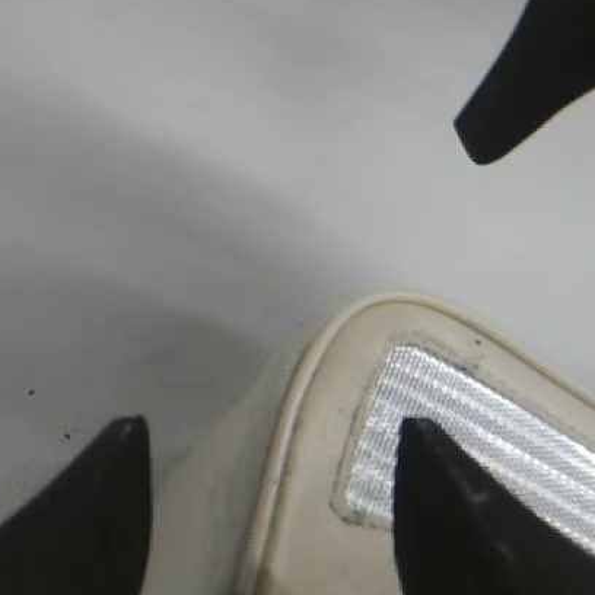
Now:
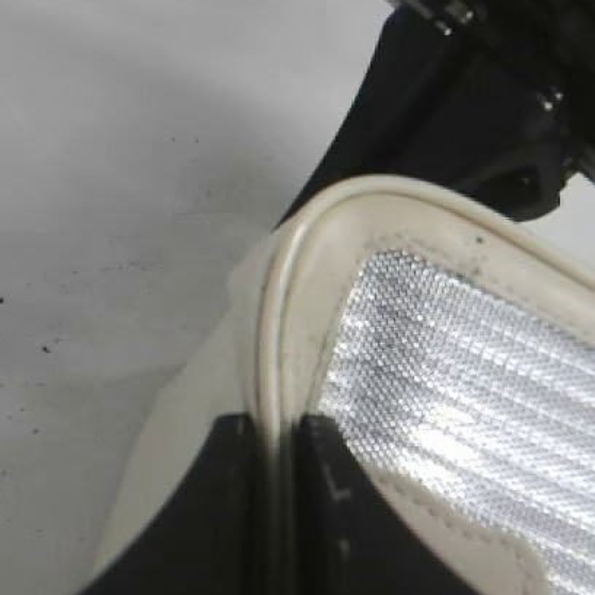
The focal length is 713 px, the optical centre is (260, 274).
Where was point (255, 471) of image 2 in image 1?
on the gripper
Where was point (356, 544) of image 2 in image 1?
on the gripper
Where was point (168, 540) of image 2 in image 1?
on the gripper
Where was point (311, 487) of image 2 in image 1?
on the gripper
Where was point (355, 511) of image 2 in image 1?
on the gripper
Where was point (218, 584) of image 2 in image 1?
on the gripper
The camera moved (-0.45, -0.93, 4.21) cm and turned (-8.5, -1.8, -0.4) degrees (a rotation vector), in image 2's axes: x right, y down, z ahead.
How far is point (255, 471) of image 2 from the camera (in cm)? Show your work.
Same point in image 1: it moves with the camera, so can't triangulate
Depth ≈ 10.3 cm
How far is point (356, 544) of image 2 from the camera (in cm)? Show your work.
Same point in image 1: it moves with the camera, so can't triangulate
Depth ≈ 7.9 cm
